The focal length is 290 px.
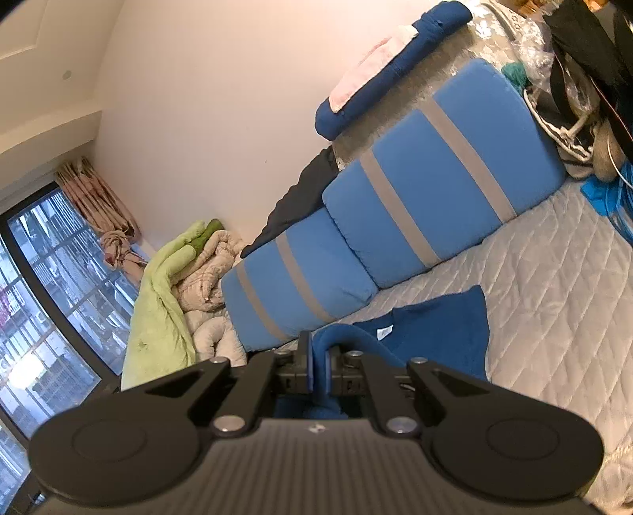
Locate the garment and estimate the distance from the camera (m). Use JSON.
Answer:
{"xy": [439, 332], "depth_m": 0.495}

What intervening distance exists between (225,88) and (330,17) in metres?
0.513

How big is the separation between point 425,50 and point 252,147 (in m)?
0.794

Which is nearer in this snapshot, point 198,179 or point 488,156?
point 488,156

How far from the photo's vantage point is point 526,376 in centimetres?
28.7

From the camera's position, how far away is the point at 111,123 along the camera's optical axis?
1.317 meters

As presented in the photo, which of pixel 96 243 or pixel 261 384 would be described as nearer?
pixel 261 384

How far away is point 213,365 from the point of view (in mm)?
86

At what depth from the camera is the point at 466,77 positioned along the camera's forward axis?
486mm

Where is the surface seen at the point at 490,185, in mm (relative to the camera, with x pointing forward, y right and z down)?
(536, 374, -179)

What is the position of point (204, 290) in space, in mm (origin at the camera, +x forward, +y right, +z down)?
(1089, -423, 79)

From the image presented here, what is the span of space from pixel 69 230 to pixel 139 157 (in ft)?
3.255

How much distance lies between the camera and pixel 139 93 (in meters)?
1.141

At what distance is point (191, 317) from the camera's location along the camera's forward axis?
1.075 metres

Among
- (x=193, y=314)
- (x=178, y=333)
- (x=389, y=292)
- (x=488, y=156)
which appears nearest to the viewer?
(x=488, y=156)

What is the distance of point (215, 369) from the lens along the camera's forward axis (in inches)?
3.30

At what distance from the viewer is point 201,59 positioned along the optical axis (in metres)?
0.950

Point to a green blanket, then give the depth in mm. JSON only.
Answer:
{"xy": [158, 300], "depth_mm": 953}

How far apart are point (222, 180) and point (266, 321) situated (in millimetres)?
692
